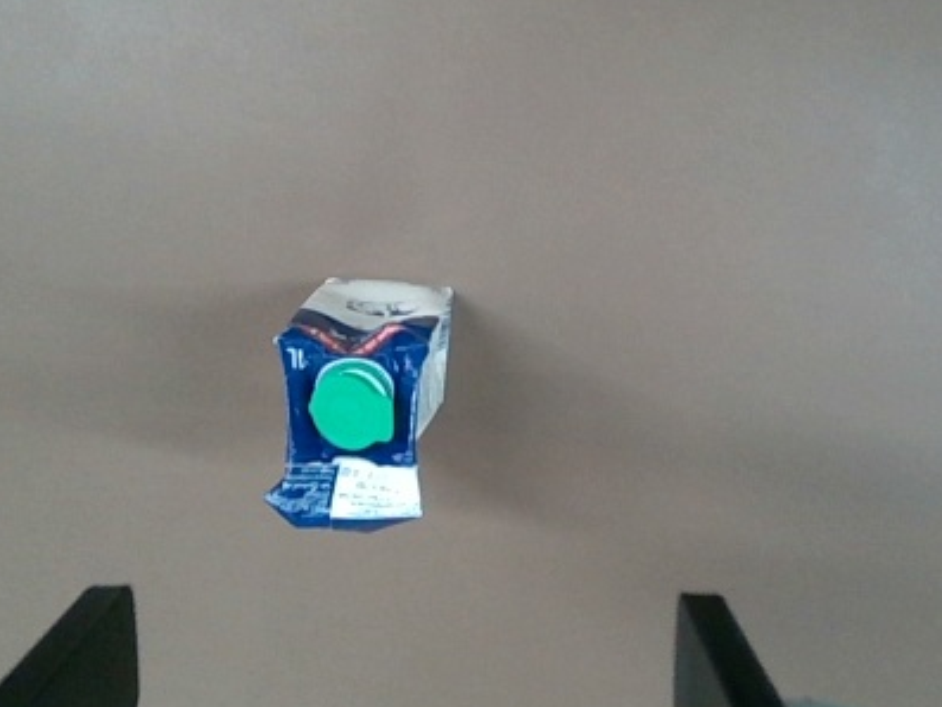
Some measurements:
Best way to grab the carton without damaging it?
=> Grip its sides gently, don't squeeze hard
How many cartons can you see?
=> There is one carton.
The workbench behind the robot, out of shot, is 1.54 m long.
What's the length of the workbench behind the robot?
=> 1.54 m
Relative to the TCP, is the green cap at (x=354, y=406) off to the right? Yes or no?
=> no
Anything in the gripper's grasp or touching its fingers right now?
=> No, nothing
